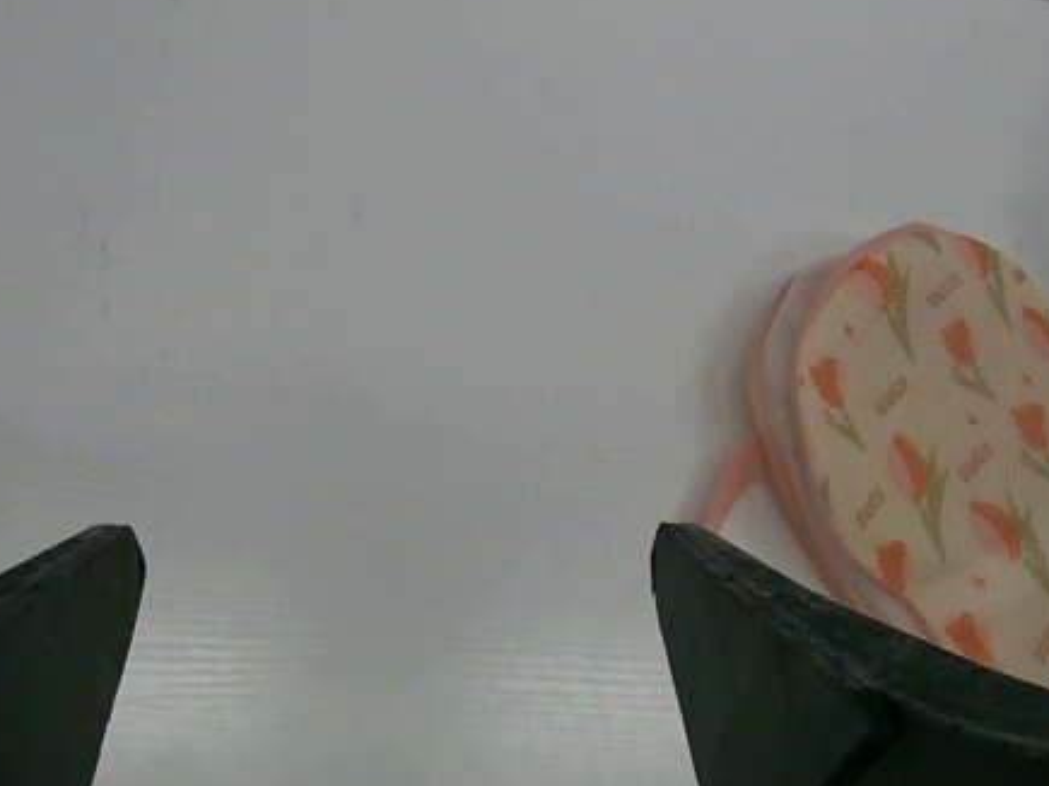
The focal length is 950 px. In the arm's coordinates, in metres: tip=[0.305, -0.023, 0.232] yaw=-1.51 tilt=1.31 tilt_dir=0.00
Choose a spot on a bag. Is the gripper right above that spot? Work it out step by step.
Bag: at (936, 447)
Spot straight below the gripper: (294, 716)
Error right in the picture: about 0.269 m
Error up in the picture: about 0.113 m
Picture right, in the arm's axes = (cos(yaw), sin(yaw)) = (cos(-1.51), sin(-1.51)) = (0.061, -0.998)
Picture up, in the arm's axes = (-sin(yaw), cos(yaw)) = (0.998, 0.061)
Move = error right * picture right + error up * picture up = 0.269 * (0.061, -0.998) + 0.113 * (0.998, 0.061) = (0.129, -0.262) m
New position = tip + move = (0.305, -0.023) + (0.129, -0.262) = (0.434, -0.285) m
Length of the move = sqrt(0.129^2 + (-0.262)^2) = 0.292 m
Lined up (within 0.02 m)? 0.292 >= 0.02, so no
